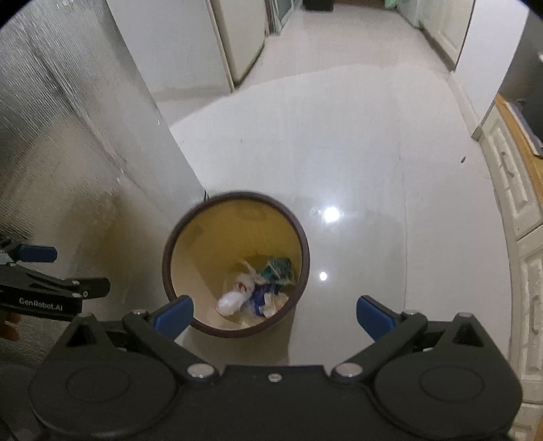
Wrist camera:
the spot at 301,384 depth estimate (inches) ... 2.1
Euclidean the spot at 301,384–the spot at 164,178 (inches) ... 21.5
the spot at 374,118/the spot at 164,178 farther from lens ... spot at 374,118
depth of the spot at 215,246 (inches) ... 21.7
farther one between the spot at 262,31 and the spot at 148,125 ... spot at 262,31
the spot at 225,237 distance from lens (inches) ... 21.6
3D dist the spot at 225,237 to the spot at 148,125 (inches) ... 11.5
